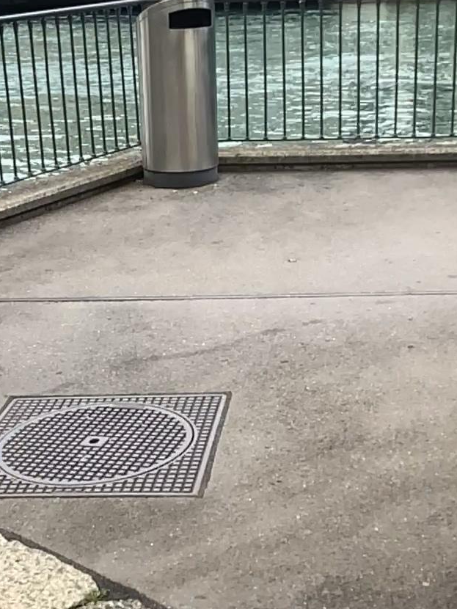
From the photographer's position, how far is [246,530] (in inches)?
124

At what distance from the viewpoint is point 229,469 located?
349 cm

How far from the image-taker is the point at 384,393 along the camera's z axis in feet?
13.0

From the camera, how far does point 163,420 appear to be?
3.86 meters
